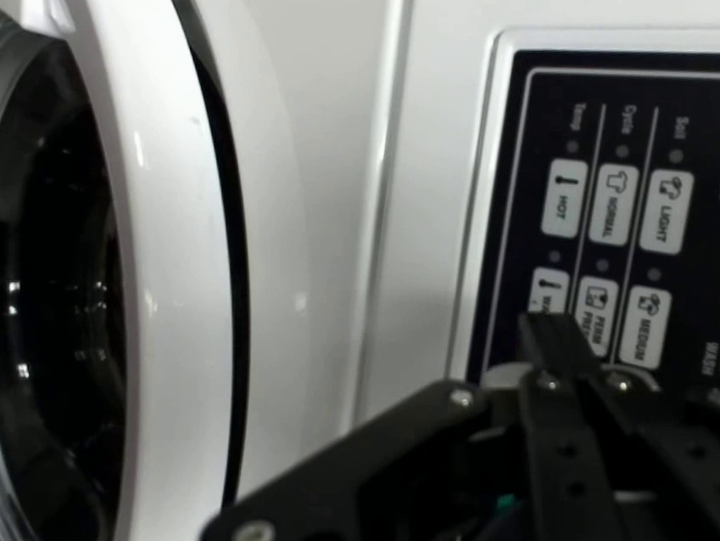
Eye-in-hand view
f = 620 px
Prompt: Nearer to camera: the round washer door at column 89, row 316, or the WARM button at column 549, row 289?
Response: The WARM button.

Prompt: The point at column 409, row 211 nearer to the lens than the point at column 61, row 477? Reply YES or NO.
Response: YES.

Prompt: How far does the camera sit from the point at column 588, row 133?
Response: 17.6 cm.

Prompt: If I drew a straight line from the WARM button at column 549, row 289 to the round washer door at column 89, row 316, how long would it be?
Response: 43.4 cm.

